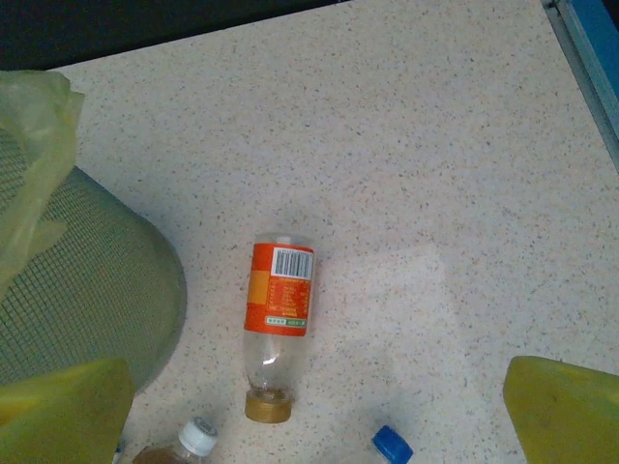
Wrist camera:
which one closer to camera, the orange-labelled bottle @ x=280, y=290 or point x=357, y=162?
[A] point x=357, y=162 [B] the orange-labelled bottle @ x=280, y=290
[B] the orange-labelled bottle @ x=280, y=290
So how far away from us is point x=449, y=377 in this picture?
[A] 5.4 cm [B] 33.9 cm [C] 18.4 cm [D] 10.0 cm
[B] 33.9 cm
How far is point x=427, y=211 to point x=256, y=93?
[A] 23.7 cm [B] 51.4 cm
[A] 23.7 cm
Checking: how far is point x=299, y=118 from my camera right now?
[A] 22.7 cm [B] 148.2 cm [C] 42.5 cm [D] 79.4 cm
[C] 42.5 cm
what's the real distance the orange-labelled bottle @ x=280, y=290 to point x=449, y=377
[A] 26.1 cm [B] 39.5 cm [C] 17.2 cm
[C] 17.2 cm
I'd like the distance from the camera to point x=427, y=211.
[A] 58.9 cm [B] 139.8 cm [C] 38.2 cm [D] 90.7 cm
[C] 38.2 cm
